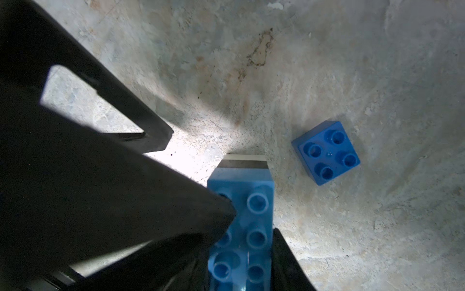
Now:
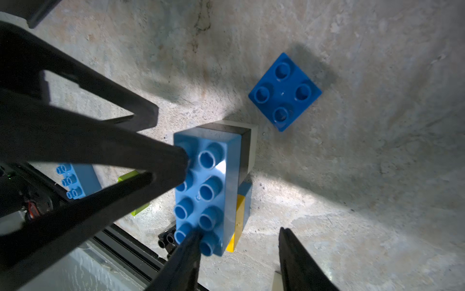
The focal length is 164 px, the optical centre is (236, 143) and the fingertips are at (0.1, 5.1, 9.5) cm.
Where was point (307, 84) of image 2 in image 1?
[354, 154]
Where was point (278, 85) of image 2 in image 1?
[330, 147]
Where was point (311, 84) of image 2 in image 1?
[356, 154]
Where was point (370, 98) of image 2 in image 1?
[379, 170]
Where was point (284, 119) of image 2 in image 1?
[329, 177]
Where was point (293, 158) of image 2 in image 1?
[311, 205]
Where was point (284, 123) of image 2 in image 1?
[327, 180]
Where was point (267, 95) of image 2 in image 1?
[320, 153]
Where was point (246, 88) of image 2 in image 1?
[284, 133]
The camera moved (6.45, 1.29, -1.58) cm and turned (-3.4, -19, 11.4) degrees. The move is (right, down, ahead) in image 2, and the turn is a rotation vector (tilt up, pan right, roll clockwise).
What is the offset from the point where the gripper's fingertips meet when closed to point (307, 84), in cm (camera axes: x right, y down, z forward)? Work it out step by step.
Match in image 1: (354, 154)
Lens distortion: small
With the camera's turn undone = (354, 154) rotated by (3.4, 19, -11.4) degrees = (467, 107)
Disparity in x = 467 - 307 = 160 px
Pixels from centre = 467 - 236 = 231 px
Depth = (focal length * move right - pixels from centre * move ahead) / disparity = (164 * 6.45 - 231 * (-1.58)) / 160 = (1057.8 - (-364.98)) / 160 = 1422.78 / 160 = 8.9 cm
Right of the camera: about 3.8 cm
Down from the camera: about -3.0 cm
Offset = (right, down, depth) - fingertips = (3.8, -3.0, 8.9) - (0.1, 5.1, 9.5) = (3.7, -8.1, -0.6) cm
Between the fingers? no
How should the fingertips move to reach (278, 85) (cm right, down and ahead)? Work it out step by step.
Match in image 1: (330, 147)
Lens distortion: small
With the camera's turn undone = (330, 147) rotated by (3.4, 19, -11.4) degrees = (421, 106)
Disparity in x = 421 - 278 = 143 px
Pixels from centre = 421 - 236 = 185 px
Depth = (focal length * move right - pixels from centre * move ahead) / disparity = (164 * 6.45 - 185 * (-1.58)) / 143 = (1057.8 - (-292.3)) / 143 = 1350.1 / 143 = 9.4 cm
Right of the camera: about 2.4 cm
Down from the camera: about -3.1 cm
Offset = (right, down, depth) - fingertips = (2.4, -3.1, 9.4) - (0.1, 5.1, 9.5) = (2.3, -8.2, -0.1) cm
Between the fingers? no
